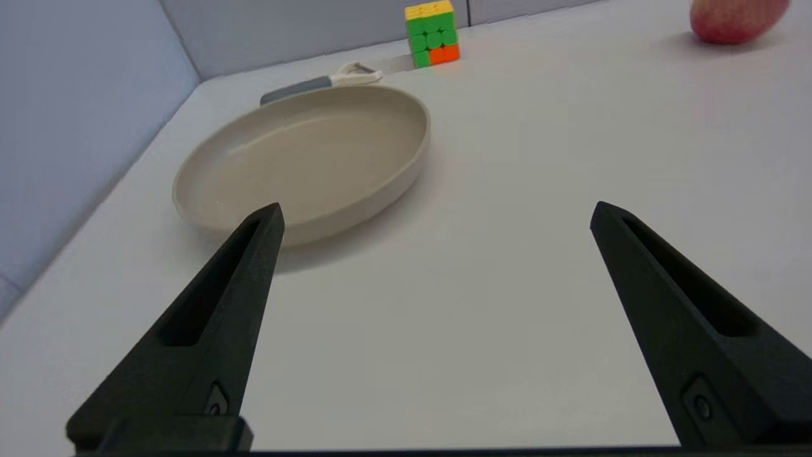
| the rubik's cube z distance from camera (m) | 0.478 |
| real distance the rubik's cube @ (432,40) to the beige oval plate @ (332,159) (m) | 0.219 |
